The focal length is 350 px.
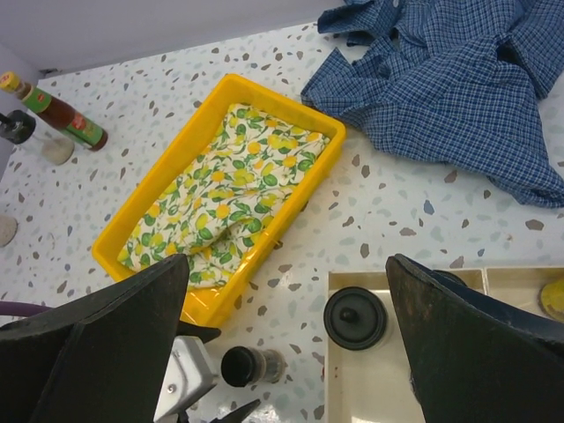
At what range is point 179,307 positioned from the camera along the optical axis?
0.451ft

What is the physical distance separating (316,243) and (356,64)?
0.281 m

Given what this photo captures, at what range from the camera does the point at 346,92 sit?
0.517 meters

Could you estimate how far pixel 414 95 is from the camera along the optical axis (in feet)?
1.417

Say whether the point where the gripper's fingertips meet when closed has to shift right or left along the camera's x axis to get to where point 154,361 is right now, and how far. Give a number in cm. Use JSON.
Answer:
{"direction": "left", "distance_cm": 4.3}

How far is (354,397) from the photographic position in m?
0.415

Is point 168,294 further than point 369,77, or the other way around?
point 369,77

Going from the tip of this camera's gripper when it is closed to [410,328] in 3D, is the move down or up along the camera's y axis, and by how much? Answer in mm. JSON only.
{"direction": "down", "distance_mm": 21}

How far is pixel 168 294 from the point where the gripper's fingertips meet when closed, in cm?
5.0

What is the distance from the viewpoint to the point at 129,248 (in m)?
0.550

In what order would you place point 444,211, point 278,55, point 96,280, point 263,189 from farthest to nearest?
point 278,55, point 96,280, point 263,189, point 444,211

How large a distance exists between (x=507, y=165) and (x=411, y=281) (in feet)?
1.153

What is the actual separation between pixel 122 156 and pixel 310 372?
1.740ft

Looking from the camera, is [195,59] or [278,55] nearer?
[278,55]

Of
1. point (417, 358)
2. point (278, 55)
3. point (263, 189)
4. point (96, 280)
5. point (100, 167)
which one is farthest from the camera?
point (100, 167)

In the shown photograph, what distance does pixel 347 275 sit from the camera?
40.2cm

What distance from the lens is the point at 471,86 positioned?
15.98 inches

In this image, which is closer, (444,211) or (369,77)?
(444,211)

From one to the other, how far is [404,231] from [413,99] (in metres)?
0.170

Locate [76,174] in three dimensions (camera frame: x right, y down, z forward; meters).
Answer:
(-0.436, -0.088, 0.703)

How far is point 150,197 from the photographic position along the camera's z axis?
0.565 m

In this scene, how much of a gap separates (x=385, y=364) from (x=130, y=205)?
0.437m

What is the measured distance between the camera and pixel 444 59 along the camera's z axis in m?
0.423

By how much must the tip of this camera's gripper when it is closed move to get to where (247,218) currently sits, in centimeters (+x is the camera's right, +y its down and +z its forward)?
(-5.5, -1.5, 32.0)

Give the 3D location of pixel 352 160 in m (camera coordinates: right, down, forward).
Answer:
(0.096, -0.084, 0.522)

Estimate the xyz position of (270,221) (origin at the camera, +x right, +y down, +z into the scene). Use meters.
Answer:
(-0.025, 0.006, 0.477)

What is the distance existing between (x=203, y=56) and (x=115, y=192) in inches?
12.72
